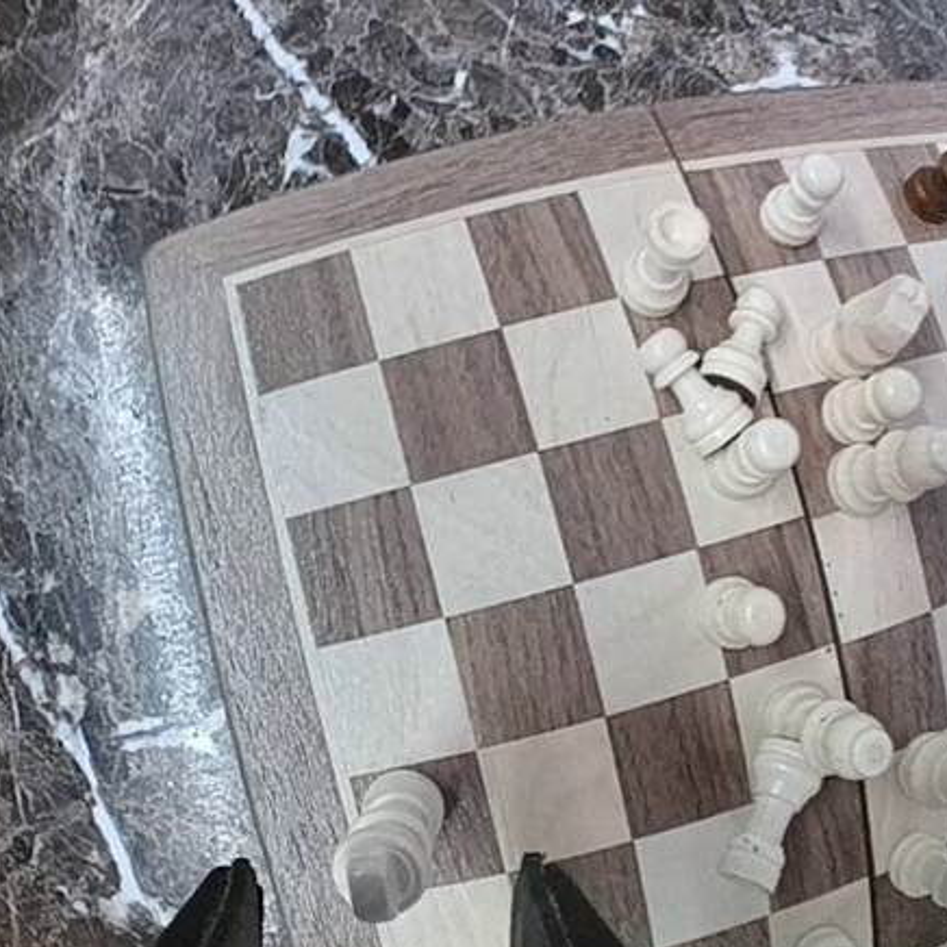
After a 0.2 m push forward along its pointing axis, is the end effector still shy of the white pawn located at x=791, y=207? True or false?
false

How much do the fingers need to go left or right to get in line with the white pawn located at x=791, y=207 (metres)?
Close to 0.098 m right.

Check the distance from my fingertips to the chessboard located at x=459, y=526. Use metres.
It measures 0.090 m.

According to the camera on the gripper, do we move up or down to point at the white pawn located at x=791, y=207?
The gripper should go up.

